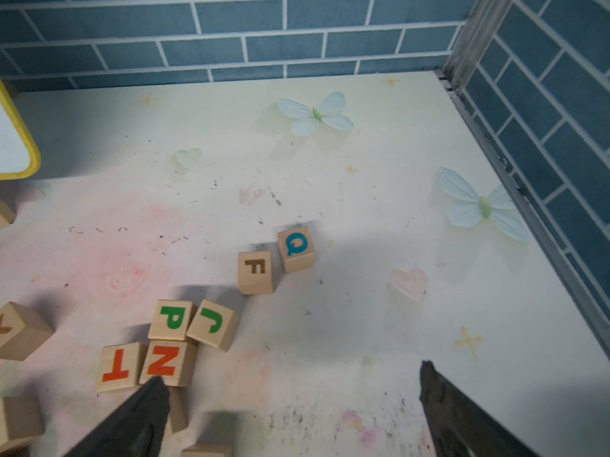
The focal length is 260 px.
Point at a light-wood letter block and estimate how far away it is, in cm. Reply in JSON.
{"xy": [122, 359], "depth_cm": 19.5}
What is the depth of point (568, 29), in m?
0.31
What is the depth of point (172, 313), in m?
0.21
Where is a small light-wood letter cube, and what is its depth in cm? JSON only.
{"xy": [254, 262], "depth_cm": 23.3}
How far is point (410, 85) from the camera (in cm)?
41.4
